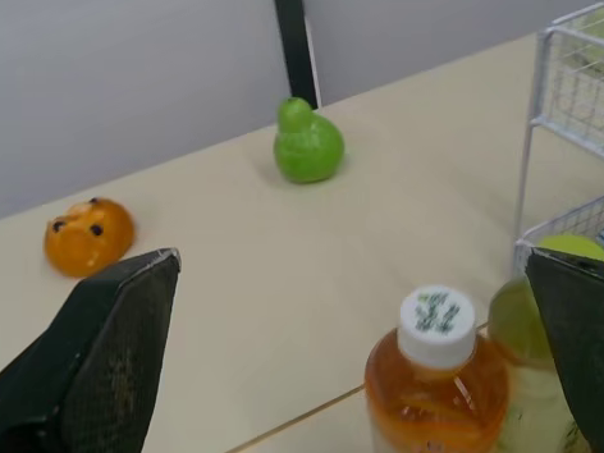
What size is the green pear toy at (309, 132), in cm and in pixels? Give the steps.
Physical size: about 8.0 cm
Endpoints: (309, 104), (309, 182)
Size in the image = 182 - 104 = 78 px
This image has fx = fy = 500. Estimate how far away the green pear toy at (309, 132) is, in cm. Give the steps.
Depth = focal length * physical size / size in the image = 500 * 8.0 / 78 = 51.3 cm
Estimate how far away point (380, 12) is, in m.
0.785
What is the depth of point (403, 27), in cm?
81.0
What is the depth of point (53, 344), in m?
0.063
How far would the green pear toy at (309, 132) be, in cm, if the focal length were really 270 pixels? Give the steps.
Depth = focal length * physical size / size in the image = 270 * 8.0 / 78 = 27.7 cm
